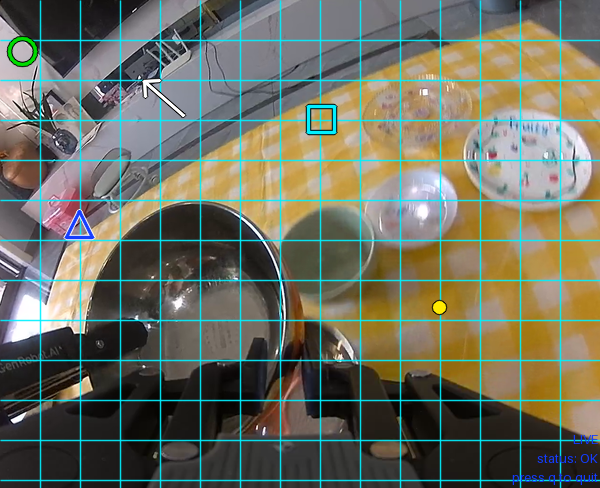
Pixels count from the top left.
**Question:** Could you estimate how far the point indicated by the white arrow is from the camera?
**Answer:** ~1.67 metres

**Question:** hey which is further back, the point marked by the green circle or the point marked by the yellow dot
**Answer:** the point marked by the green circle

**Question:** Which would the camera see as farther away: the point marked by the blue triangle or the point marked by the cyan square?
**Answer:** the point marked by the blue triangle

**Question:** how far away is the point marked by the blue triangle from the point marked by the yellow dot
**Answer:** ~2.21 metres

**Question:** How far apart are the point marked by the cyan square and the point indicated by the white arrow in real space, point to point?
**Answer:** ~1.61 metres

